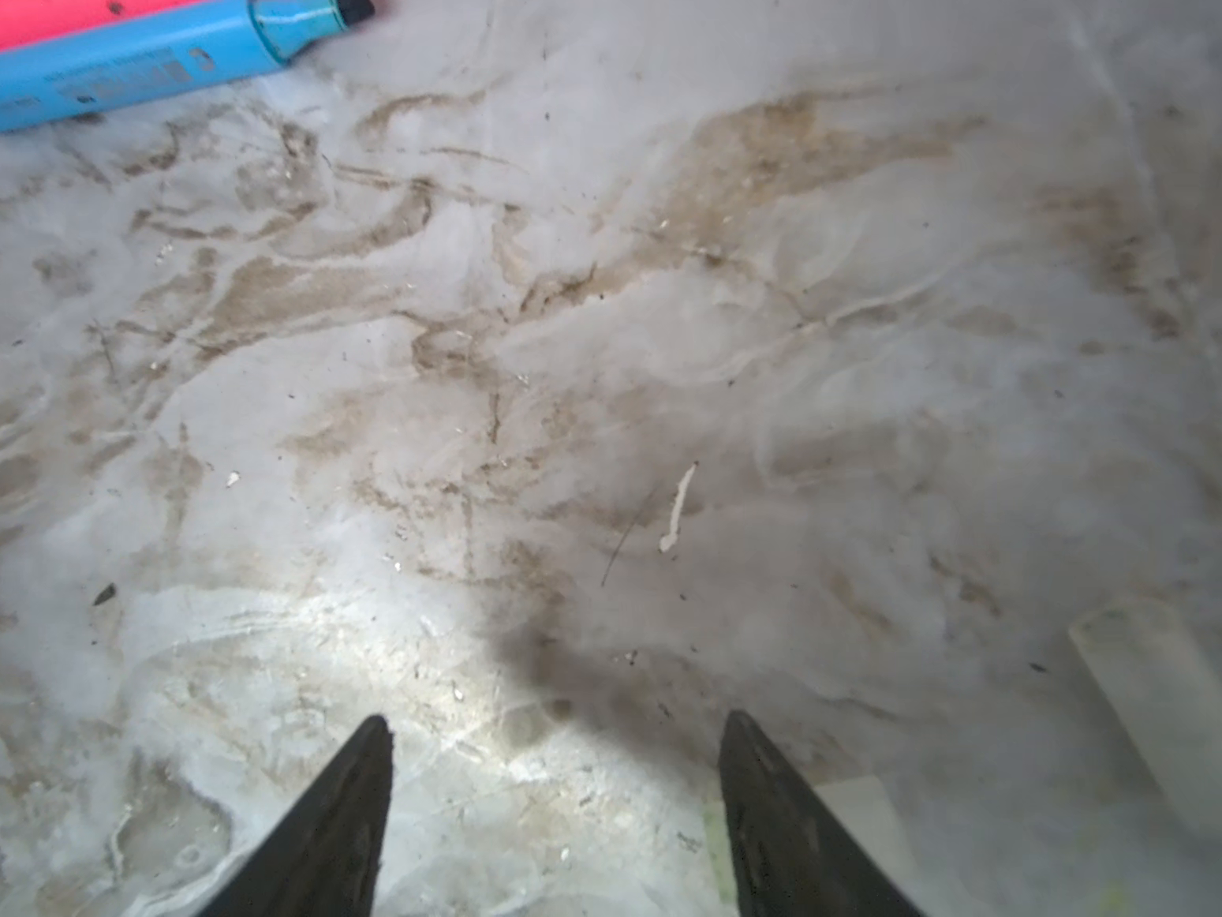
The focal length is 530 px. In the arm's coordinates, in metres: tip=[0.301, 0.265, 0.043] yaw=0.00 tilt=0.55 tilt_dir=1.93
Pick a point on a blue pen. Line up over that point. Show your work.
Blue pen: pixel (192, 46)
Going straight down, the gripper lands at: (574, 684)
Offset right in the image ~ -0.087 m
Offset up in the image ~ 0.138 m
Image right, in the arm's axes = (cos(yaw), sin(yaw)) = (cos(0.00), sin(0.00)) = (1.000, 0.000)
Image up, in the arm's axes = (-sin(yaw), cos(yaw)) = (0.000, 1.000)
Move = offset right * image right + offset up * image up = -0.087 * (1.000, 0.000) + 0.138 * (0.000, 1.000) = (-0.087, 0.138) m
Goal = tip + move = (0.301, 0.265) + (-0.087, 0.138) = (0.214, 0.403) m
Distance to move = sqrt((-0.087)**2 + 0.138**2) = 0.163 m
Lined up already (within 0.02 m)? 0.163 >= 0.02, so no
